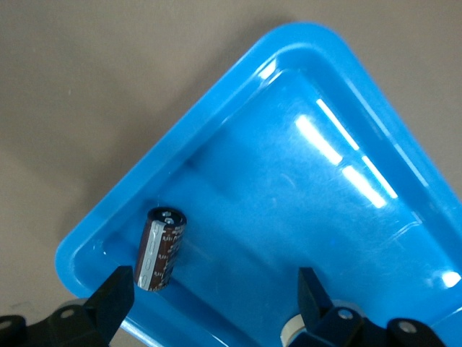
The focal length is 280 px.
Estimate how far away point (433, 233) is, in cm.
22.9
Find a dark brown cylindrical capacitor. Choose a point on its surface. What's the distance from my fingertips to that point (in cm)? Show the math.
Where the fingertips would meet: at (215, 282), depth ≈ 16.4 cm
Dark brown cylindrical capacitor: at (166, 224), depth ≈ 20.2 cm
Ahead = object depth - fingertip depth = 20.2 - 16.4 = 3.8 cm
Right of the fingertips ≈ -3.8 cm
Down from the fingertips ≈ -2.8 cm
Total distance = √(ahead² + right² + down²) = √(3.8² + (-3.8)² + (-2.8)²) = 6.1 cm
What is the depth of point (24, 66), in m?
0.190
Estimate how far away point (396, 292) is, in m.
0.256
